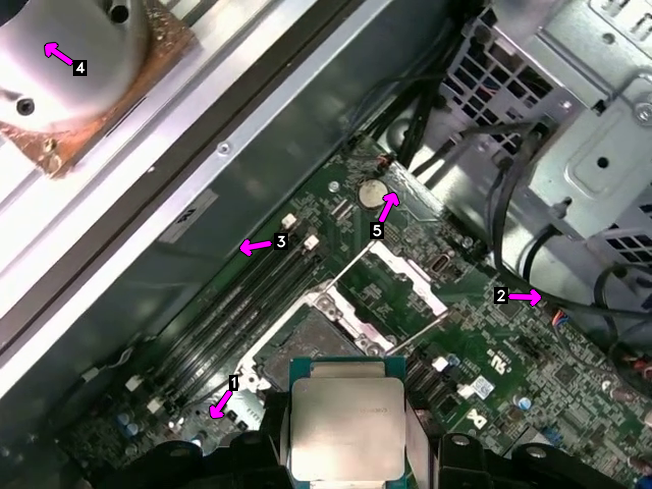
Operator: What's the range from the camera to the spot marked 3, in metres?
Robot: 0.283
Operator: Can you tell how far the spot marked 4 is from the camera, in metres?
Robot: 0.243
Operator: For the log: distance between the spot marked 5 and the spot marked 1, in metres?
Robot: 0.194
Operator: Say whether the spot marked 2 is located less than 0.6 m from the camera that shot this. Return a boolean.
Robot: True
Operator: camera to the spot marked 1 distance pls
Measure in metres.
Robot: 0.270
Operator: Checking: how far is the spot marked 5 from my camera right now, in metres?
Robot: 0.285
